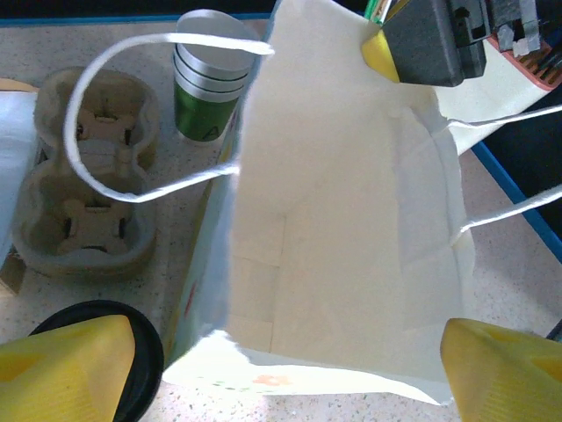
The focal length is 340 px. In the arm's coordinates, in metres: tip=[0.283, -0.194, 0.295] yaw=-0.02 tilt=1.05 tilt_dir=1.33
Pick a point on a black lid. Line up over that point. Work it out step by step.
Black lid: at (145, 375)
Spot straight below the gripper: (176, 389)
Gap right in the picture ≈ -0.032 m
Gap up in the picture ≈ 0.001 m
Picture right, in the arm's axes = (cos(yaw), sin(yaw)) = (cos(-0.02), sin(-0.02)) = (1.000, -0.020)
Picture up, in the arm's axes = (-sin(yaw), cos(yaw)) = (0.020, 1.000)
Move = gap right × picture right + gap up × picture up = -0.032 × (1.000, -0.020) + 0.001 × (0.020, 1.000) = (-0.032, 0.002) m
New position = tip + move = (0.283, -0.194) + (-0.032, 0.002) = (0.251, -0.192) m
Length of the move = √((-0.032)² + 0.002²) = 0.032 m
Lined up before moving (within 0.02 m)? 0.032 ≥ 0.02, so no
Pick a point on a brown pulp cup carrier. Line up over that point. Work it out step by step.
Brown pulp cup carrier: at (73, 232)
Spot straight below the gripper: (176, 389)
Gap right in the picture ≈ -0.116 m
Gap up in the picture ≈ 0.121 m
Picture right, in the arm's axes = (cos(yaw), sin(yaw)) = (cos(-0.02), sin(-0.02)) = (1.000, -0.020)
Picture up, in the arm's axes = (-sin(yaw), cos(yaw)) = (0.020, 1.000)
Move = gap right × picture right + gap up × picture up = -0.116 × (1.000, -0.020) + 0.121 × (0.020, 1.000) = (-0.114, 0.123) m
New position = tip + move = (0.283, -0.194) + (-0.114, 0.123) = (0.169, -0.071) m
Length of the move = √((-0.114)² + 0.123²) = 0.168 m
Lined up before moving (within 0.02 m)? 0.168 ≥ 0.02, so no
